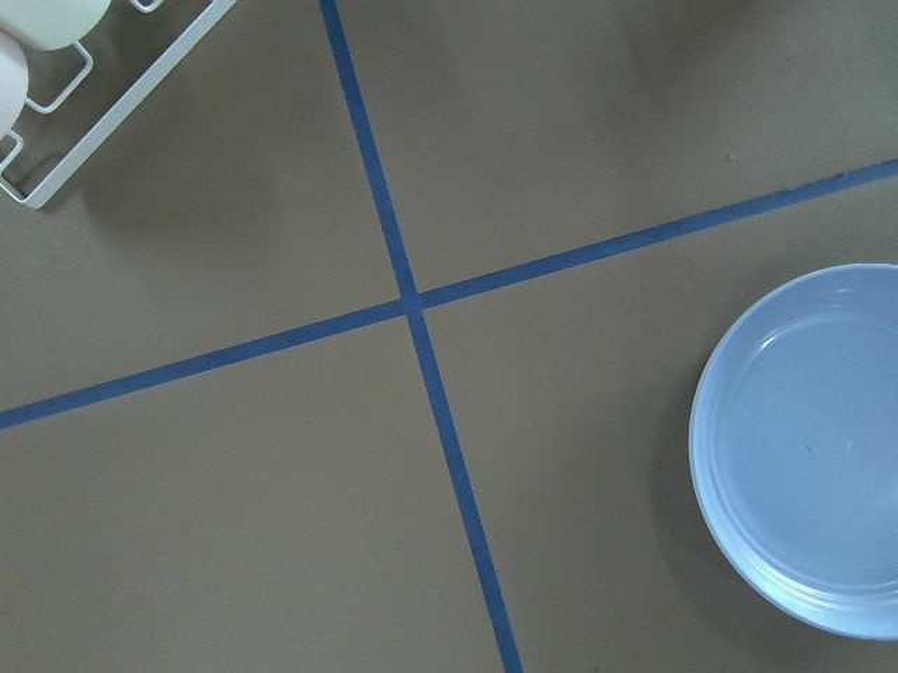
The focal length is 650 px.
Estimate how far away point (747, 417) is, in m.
0.368
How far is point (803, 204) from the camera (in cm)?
37.8
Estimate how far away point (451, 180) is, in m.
0.384
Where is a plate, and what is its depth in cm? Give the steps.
Location: (815, 450)
Opposite edges: (793, 281), (793, 616)
Size in pixels = 616 − 281 = 335 px
Physical size ≈ 18.0 cm
Depth = focal length × physical size / size in pixels = 650 × 18.0 / 335 = 34.9 cm
